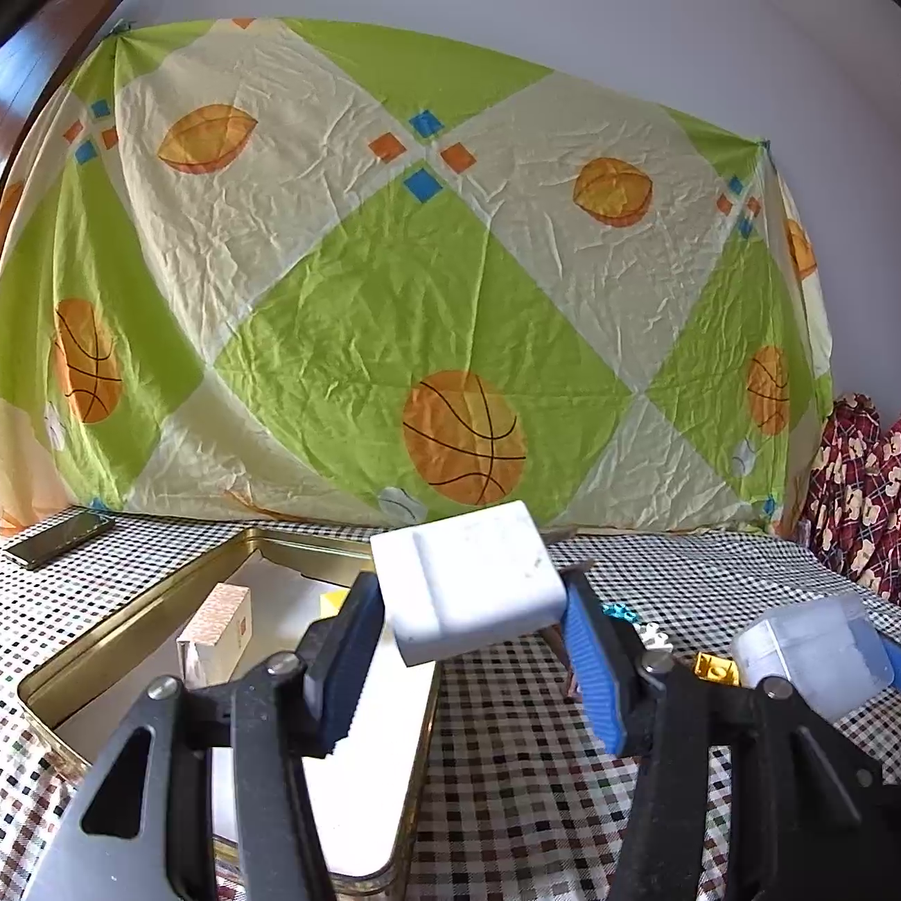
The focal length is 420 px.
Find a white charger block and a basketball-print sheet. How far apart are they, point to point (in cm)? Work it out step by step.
White charger block: at (465, 583), depth ≈ 10.8 cm
Basketball-print sheet: at (307, 270), depth ≈ 41.4 cm
Difference in the image plane ≈ 31.5 cm
Depth difference = 41.4 − 10.8 = 30.6 cm
Distance = √(difference in the image plane² + depth difference²) = √(31.5² + 30.6²) = 43.9 cm
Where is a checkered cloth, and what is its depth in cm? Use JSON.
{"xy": [526, 802], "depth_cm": 16.2}
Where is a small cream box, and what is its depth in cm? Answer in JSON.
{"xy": [214, 640], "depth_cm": 19.1}
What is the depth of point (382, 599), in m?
0.110
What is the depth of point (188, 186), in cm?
34.3
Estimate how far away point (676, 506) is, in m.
0.600
